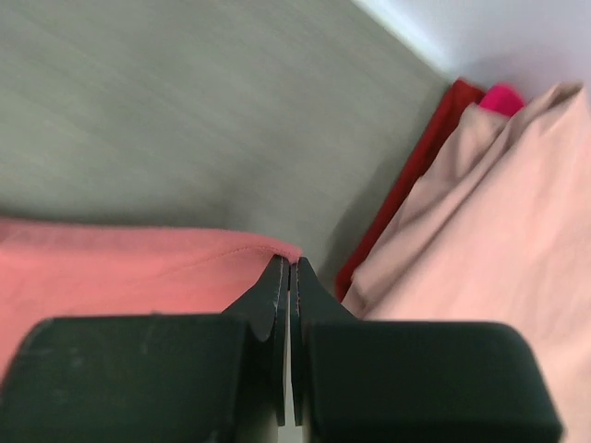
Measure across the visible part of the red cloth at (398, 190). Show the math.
Actual size ~ 19.6 cm
Opposite edges: (336, 280), (471, 85)
Apparent size = sqrt((471 - 336)**2 + (280 - 85)**2) = 237 px
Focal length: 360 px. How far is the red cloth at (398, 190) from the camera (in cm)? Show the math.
Distance = focal length * actual size / apparent size = 360 * 19.6 / 237 = 29.8 cm
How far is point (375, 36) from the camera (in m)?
0.289
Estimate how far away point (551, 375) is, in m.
0.251
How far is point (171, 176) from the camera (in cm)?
25.1
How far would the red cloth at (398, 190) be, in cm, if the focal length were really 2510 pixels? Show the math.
Distance = focal length * actual size / apparent size = 2510 * 19.6 / 237 = 207.6 cm
